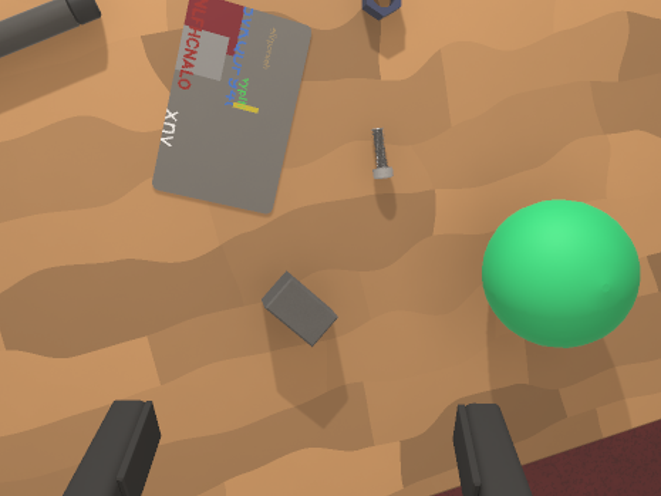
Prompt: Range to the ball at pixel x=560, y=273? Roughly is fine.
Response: around 23 centimetres

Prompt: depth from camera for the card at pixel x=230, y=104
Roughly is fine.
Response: around 26 centimetres

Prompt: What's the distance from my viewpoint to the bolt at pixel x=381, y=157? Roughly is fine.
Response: around 27 centimetres

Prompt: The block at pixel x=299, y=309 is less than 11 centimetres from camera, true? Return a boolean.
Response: false

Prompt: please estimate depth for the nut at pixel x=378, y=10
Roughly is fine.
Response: around 26 centimetres

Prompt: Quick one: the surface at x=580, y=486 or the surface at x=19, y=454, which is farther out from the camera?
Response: the surface at x=580, y=486

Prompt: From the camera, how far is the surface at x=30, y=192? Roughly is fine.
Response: around 25 centimetres

